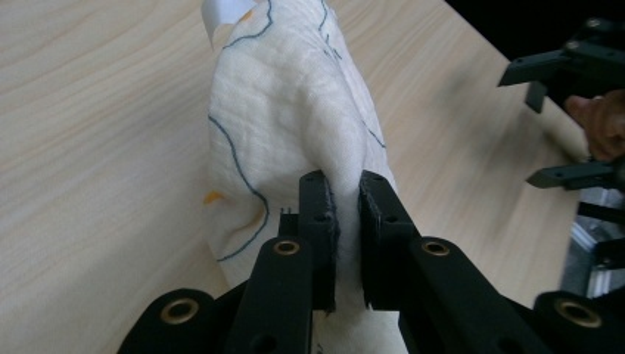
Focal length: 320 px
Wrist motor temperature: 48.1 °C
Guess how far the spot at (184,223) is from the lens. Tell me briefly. Approximately 17.2 centimetres.
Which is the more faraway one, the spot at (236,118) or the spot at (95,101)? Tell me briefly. The spot at (95,101) sits farther back.
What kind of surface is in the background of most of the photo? It is a light-coloured surface with a wood grain.
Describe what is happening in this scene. A black gripper is pinching a thin, pale piece of fabric marked with blue lines and small orange patches. The fabric is over a light wood-grain surface. At the right, another black gripper is partly visible, with part of a person's hand beside it.
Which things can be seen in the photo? White patterned cloth, black grippers, wood-grain surface, part of a hand
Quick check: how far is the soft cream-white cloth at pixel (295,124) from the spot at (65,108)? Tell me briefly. Roughly 14.5 centimetres in a straight line.
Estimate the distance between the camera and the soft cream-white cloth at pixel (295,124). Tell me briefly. 10.5 centimetres or so.
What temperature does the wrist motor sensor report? The wrist motor sensor reports 48.1 °C.
